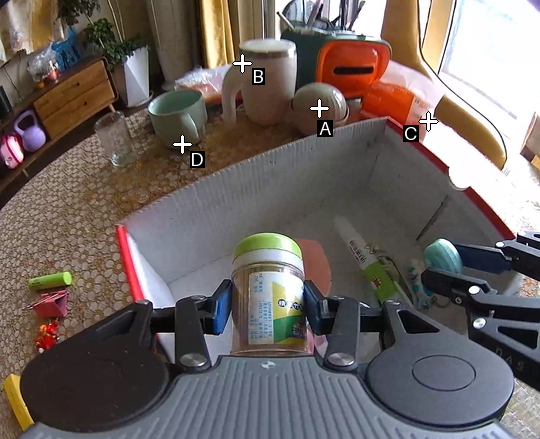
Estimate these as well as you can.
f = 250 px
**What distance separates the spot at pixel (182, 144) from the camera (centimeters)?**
35.4cm

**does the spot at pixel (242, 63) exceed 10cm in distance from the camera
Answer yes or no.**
yes

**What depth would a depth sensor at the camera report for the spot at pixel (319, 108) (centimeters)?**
32.9cm

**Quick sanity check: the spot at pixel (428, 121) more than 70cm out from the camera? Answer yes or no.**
no

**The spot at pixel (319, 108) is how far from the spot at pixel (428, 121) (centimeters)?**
19.4cm

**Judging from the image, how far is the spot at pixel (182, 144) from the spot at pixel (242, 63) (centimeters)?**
15.0cm

